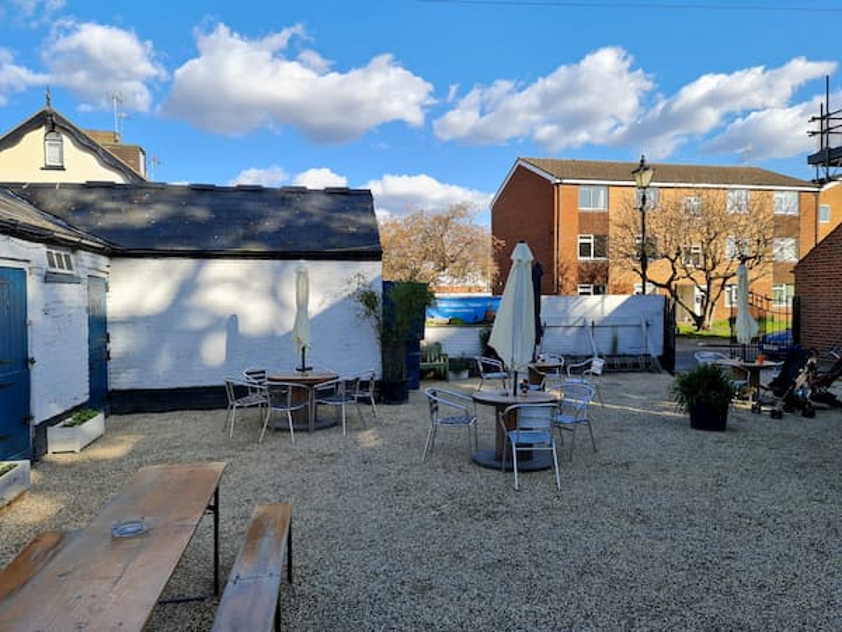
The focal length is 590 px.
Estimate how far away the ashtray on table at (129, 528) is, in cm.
271.1
